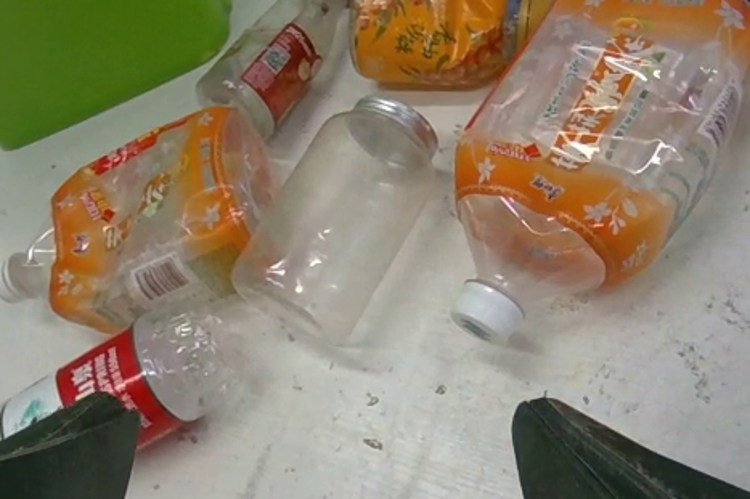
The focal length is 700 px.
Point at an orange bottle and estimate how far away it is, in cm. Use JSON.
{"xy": [598, 130], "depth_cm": 32.0}
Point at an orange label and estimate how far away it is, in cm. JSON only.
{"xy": [427, 10], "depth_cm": 40.3}
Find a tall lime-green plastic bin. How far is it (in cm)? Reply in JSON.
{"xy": [31, 28], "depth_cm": 48.3}
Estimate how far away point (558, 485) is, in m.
0.123
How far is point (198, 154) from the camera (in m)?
0.401
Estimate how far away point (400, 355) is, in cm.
37.9
